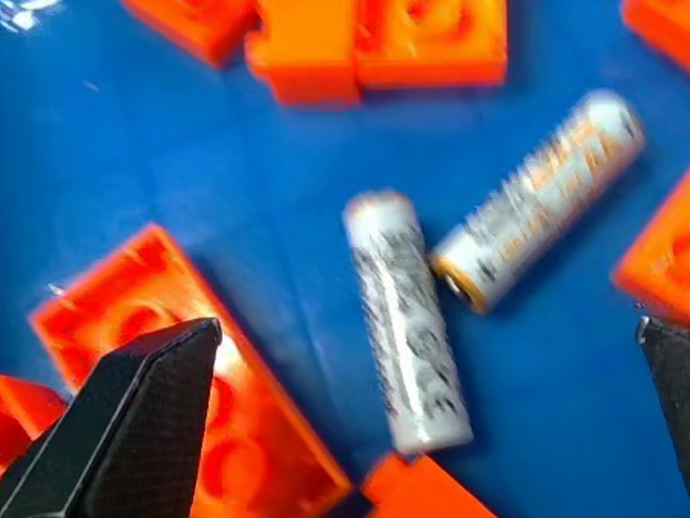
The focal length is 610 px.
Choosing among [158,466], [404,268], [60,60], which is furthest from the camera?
[60,60]

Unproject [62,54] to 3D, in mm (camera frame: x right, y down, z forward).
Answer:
(-71, -51, 152)

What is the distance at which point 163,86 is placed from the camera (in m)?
0.146

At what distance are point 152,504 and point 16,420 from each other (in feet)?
0.167

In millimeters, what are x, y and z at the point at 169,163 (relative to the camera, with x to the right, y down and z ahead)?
(-40, -22, 140)

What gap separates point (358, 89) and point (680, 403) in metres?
0.090

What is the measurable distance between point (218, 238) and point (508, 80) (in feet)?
0.244

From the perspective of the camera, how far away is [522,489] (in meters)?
0.111

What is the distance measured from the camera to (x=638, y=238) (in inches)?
4.90

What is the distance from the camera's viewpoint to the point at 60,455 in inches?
2.47

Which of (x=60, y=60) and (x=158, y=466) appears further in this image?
(x=60, y=60)

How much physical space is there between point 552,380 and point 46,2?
15.4cm

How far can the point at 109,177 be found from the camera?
140mm

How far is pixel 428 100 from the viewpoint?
0.139 m

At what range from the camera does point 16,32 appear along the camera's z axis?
15.5 centimetres

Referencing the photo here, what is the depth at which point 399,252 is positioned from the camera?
0.116 m

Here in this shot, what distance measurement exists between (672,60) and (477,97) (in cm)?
4.5

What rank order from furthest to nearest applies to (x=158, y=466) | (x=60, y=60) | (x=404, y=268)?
(x=60, y=60) → (x=404, y=268) → (x=158, y=466)

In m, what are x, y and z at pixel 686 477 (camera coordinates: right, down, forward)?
(0.051, 0.033, 0.090)

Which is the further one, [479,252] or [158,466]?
[479,252]

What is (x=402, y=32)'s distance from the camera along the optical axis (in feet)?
0.439

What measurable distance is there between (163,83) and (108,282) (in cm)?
5.5

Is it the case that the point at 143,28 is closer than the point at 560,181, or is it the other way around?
the point at 560,181
